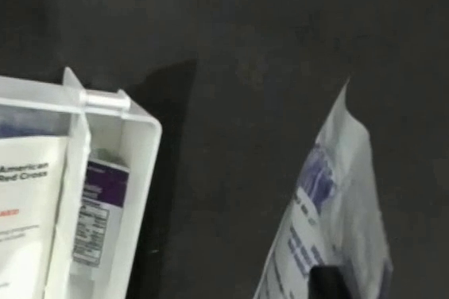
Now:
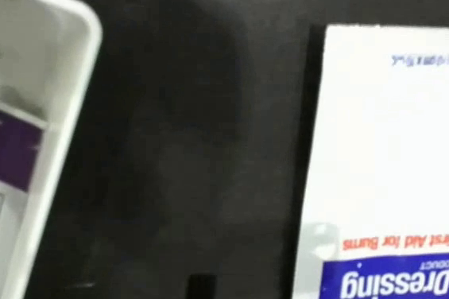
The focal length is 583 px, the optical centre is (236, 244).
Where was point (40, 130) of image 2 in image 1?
[127, 173]
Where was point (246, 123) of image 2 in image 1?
[238, 141]
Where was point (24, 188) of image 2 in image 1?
[120, 205]
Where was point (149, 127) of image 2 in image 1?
[180, 154]
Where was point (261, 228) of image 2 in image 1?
[254, 201]
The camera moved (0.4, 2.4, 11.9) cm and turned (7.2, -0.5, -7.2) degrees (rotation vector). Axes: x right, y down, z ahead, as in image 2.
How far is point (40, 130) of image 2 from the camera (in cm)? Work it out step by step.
Same point in image 1: (127, 173)
Lens distortion: small
Corrected for the turn = (127, 173) rotated by (-7.2, 0.5, 7.2) degrees = (138, 234)
Parallax in y = 234 - 130 = 104 px
Pixels from centre = 234 - 244 = -10 px
Depth = (focal length · move down - pixels from centre · move ahead) / parallax = (583 · 2.4 - (-10) · 11.9) / 104 = (1399.2 - (-119)) / 104 = 1518.2 / 104 = 14.6 cm
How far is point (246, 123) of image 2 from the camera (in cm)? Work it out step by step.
Same point in image 1: (238, 141)
Lens distortion: small
Corrected for the turn = (238, 141) rotated by (-7.2, 0.5, 7.2) degrees = (251, 216)
Parallax in y = 216 - 123 = 93 px
Pixels from centre = 216 - 244 = -28 px
Depth = (focal length · move down - pixels from centre · move ahead) / parallax = (583 · 2.4 - (-28) · 11.9) / 93 = (1399.2 - (-333.2)) / 93 = 1732.4 / 93 = 18.6 cm
